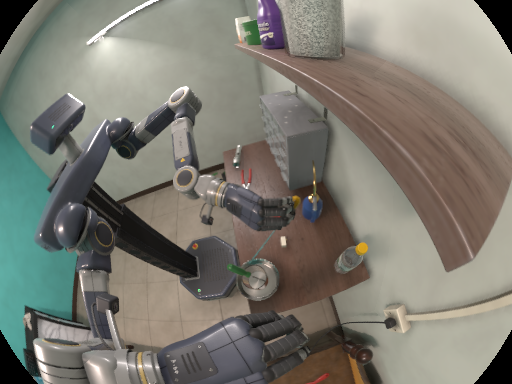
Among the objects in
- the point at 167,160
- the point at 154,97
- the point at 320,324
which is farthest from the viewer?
the point at 167,160

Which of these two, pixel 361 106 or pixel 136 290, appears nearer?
pixel 361 106

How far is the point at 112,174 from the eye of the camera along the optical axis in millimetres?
1748

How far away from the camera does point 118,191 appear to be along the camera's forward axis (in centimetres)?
198.7

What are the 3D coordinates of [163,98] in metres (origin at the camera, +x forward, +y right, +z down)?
(1.307, -0.859, -0.868)

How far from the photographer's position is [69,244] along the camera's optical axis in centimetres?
21.1

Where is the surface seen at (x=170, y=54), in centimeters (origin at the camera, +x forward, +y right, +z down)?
(101.6, -71.1, -114.4)

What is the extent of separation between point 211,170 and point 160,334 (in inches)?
76.55

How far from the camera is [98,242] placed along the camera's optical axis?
28.0cm

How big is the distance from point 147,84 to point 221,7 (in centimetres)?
92.0

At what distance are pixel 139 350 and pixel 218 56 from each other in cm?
285.1

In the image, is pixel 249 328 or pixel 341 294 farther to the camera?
pixel 341 294

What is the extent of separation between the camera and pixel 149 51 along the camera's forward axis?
36.48 inches

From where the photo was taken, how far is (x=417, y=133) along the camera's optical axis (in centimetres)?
7.4

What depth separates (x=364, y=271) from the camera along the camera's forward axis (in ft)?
1.678

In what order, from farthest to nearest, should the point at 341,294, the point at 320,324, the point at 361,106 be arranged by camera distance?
the point at 320,324 > the point at 341,294 > the point at 361,106

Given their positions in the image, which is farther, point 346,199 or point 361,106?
point 346,199

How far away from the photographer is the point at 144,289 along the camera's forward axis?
4.447 feet

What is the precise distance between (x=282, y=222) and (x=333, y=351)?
33.39 inches

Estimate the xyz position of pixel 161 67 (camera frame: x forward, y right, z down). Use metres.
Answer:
(1.078, -0.809, -1.066)

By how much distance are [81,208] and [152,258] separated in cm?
58.9

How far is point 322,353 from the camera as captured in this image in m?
0.568

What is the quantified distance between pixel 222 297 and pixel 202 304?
300mm
